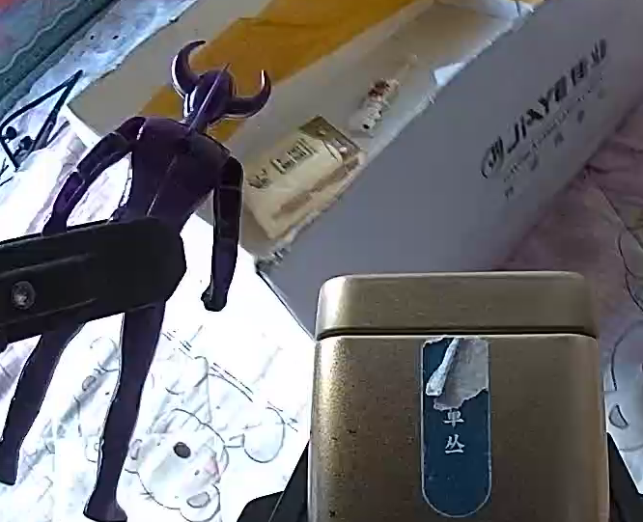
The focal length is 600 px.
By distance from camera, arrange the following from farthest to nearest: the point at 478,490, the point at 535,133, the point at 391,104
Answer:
the point at 391,104 → the point at 535,133 → the point at 478,490

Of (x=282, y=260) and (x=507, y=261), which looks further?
(x=507, y=261)

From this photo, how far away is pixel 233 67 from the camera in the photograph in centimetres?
39.1

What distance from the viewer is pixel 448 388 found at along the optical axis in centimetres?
8.3

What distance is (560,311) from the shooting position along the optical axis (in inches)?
3.32

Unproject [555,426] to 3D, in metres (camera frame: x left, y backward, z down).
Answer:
(-0.033, -0.077, 0.024)

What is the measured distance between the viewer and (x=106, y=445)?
0.123 metres

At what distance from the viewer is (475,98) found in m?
0.208

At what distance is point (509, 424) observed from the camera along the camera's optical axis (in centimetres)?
7.9

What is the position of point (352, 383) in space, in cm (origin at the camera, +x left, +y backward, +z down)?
(-0.4, -8.9, 1.8)

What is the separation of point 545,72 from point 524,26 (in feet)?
0.103

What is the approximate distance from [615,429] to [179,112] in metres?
0.317

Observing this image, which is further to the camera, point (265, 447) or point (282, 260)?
point (265, 447)

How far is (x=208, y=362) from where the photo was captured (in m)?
0.323

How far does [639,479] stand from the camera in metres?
0.200

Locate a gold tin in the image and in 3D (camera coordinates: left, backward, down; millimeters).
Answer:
(457, 421), at (-19, -81, 23)

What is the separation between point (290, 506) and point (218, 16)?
34.6 centimetres

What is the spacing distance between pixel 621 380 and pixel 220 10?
32.5cm
